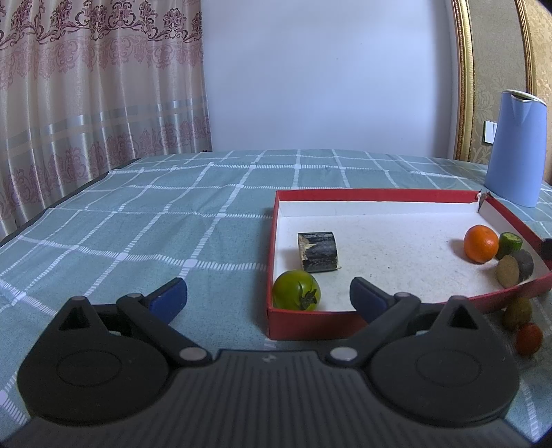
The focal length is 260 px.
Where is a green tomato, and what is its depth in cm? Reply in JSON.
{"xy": [296, 290], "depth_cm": 16.1}
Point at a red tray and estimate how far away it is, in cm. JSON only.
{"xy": [375, 194], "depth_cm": 30.3}
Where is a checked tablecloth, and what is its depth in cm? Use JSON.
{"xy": [155, 214], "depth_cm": 33.9}
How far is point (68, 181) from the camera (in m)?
0.729
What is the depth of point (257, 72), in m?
1.088
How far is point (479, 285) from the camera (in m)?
0.179
